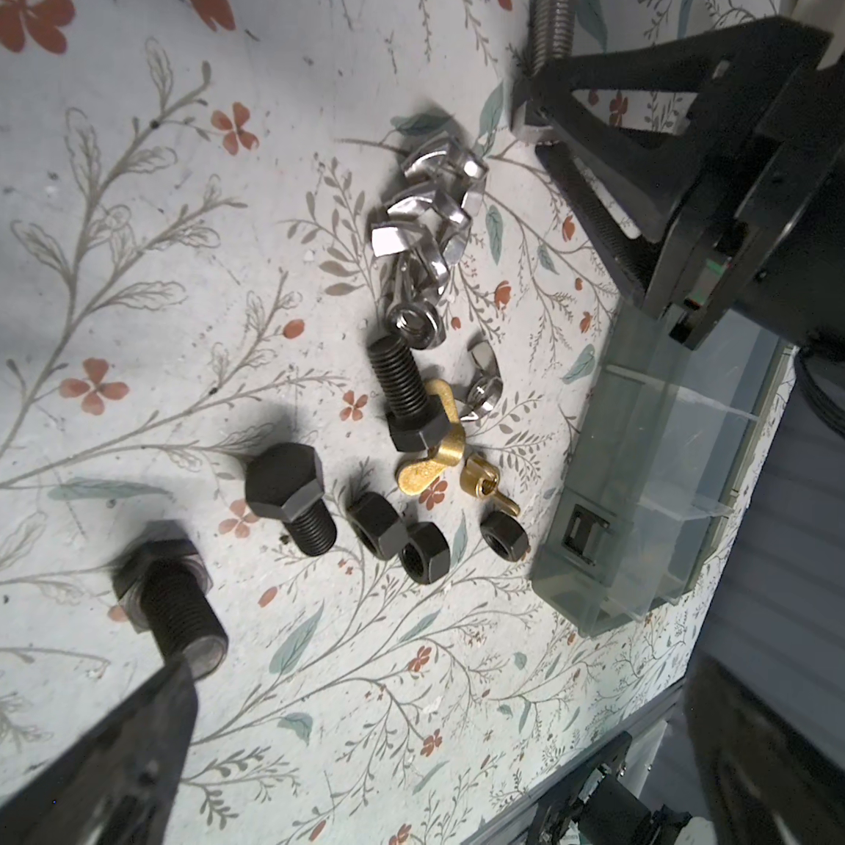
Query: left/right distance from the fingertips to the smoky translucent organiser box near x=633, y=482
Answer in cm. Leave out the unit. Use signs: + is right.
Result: 11.3
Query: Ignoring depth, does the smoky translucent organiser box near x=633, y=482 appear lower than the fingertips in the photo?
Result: no
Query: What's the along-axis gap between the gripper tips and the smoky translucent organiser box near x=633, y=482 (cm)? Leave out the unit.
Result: 17.1
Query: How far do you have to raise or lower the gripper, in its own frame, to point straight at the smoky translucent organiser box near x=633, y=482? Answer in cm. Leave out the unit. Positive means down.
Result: 7.5
